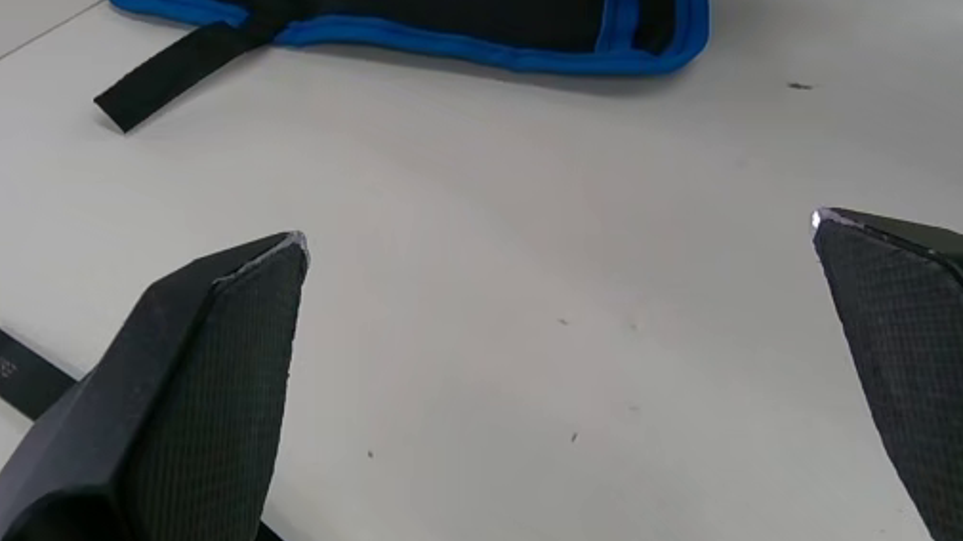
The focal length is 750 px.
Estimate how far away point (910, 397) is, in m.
0.080
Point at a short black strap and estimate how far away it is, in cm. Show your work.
Location: (216, 44)
Edge pixels: (107, 114), (262, 17)
Apparent size = sqrt((262 - 107)^2 + (114 - 17)^2) = 183 px
Actual size ≈ 6.2 cm
Depth = focal length * actual size / apparent size = 750 * 6.2 / 183 = 25.4 cm
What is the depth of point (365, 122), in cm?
23.9
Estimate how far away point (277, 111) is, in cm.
24.1
